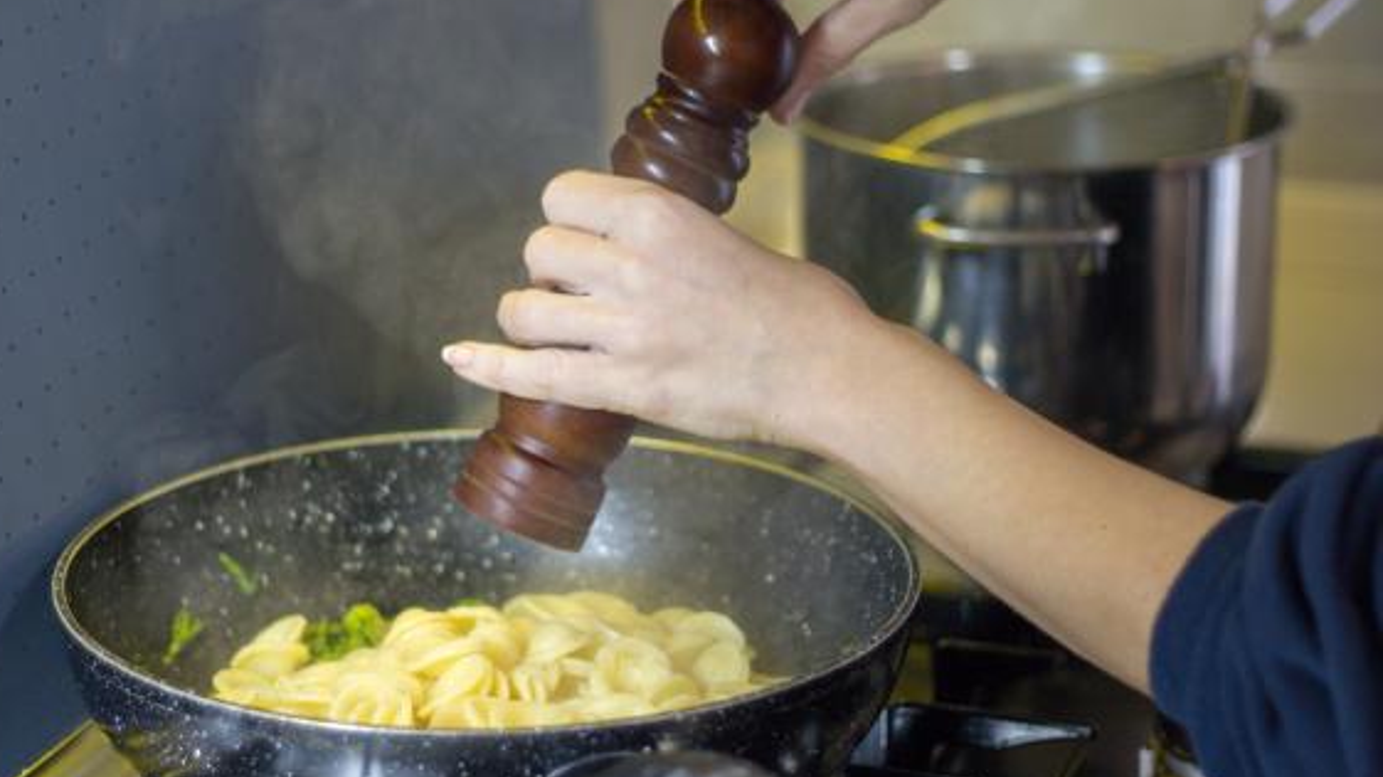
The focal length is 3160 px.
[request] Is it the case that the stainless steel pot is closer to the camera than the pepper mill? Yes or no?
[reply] No.
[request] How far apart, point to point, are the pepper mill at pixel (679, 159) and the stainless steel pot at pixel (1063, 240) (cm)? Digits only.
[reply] 41
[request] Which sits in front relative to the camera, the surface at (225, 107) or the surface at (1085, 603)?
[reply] surface at (1085, 603)
